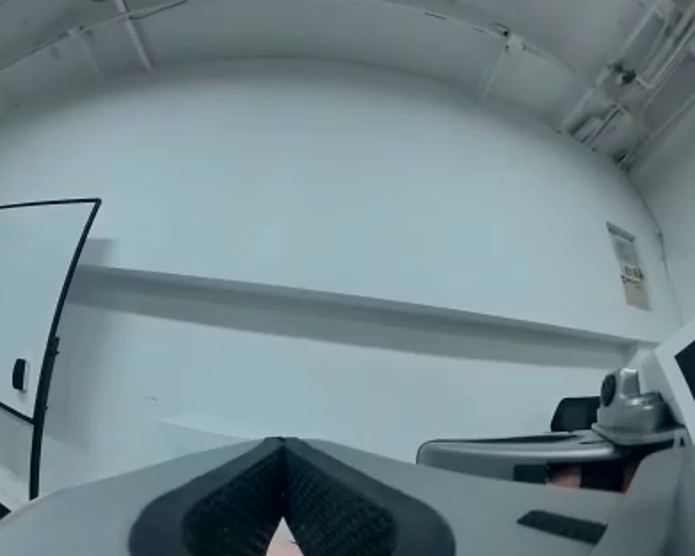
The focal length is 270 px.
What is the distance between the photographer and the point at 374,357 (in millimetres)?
1084

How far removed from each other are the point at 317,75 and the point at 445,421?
1983 millimetres

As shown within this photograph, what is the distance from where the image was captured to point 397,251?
1113 mm

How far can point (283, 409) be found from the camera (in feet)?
3.05

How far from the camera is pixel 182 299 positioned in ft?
3.29

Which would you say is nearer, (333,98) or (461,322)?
(461,322)

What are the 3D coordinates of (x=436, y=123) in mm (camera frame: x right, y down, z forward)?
(541, -888, 1496)

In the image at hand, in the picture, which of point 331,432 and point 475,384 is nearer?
point 331,432

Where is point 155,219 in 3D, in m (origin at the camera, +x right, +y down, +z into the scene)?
(-0.801, -0.275, 0.954)

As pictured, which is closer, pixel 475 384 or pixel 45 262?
pixel 45 262

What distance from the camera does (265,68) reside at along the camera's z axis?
146.9 centimetres

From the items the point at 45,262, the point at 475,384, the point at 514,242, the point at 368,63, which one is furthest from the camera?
the point at 368,63

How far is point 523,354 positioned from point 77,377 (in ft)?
6.91

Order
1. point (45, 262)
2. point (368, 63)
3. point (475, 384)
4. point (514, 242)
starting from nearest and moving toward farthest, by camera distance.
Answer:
1. point (45, 262)
2. point (475, 384)
3. point (514, 242)
4. point (368, 63)

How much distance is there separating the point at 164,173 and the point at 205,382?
0.99 meters

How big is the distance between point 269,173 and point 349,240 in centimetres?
47.7

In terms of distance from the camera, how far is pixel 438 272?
1.12 m

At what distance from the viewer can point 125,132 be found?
1.11m

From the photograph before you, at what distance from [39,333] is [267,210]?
1.01m

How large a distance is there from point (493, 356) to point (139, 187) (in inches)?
71.98

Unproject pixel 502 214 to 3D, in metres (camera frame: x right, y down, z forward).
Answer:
(0.784, -0.325, 1.333)

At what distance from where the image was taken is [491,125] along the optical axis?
5.336 ft

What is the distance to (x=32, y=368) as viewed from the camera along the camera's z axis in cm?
48.7
